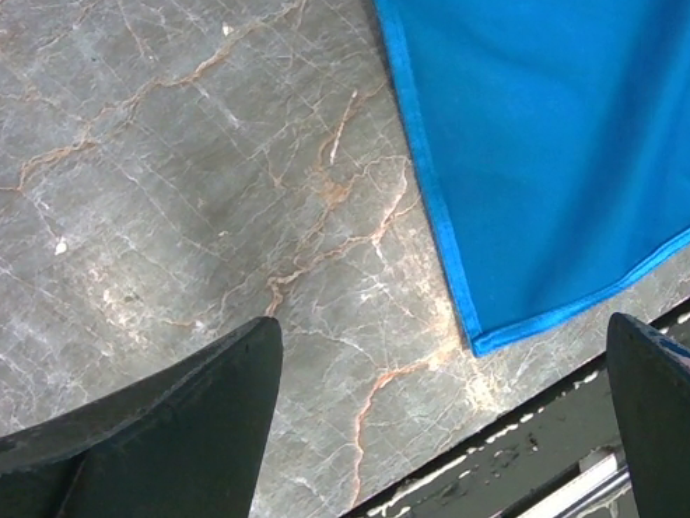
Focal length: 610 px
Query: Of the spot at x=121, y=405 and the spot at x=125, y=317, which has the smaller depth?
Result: spot at x=121, y=405
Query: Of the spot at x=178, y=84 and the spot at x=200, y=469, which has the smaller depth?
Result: spot at x=200, y=469
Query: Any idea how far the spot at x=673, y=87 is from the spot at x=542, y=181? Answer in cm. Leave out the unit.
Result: 9.2
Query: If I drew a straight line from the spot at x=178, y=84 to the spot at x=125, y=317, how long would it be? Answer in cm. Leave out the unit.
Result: 9.4
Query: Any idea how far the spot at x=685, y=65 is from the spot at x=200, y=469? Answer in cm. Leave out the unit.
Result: 30.7
